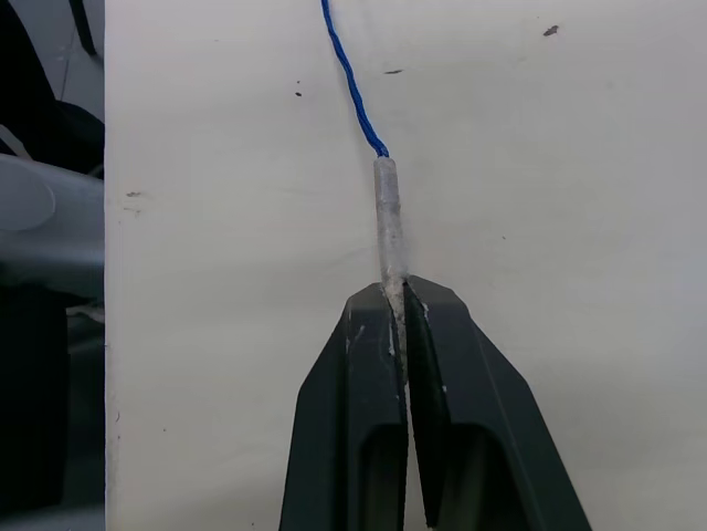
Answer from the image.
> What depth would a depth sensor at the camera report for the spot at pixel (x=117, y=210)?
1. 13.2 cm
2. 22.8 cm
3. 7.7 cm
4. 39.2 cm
1.
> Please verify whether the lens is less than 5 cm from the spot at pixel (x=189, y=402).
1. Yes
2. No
2.
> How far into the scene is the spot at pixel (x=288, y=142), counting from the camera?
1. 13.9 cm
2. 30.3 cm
1.
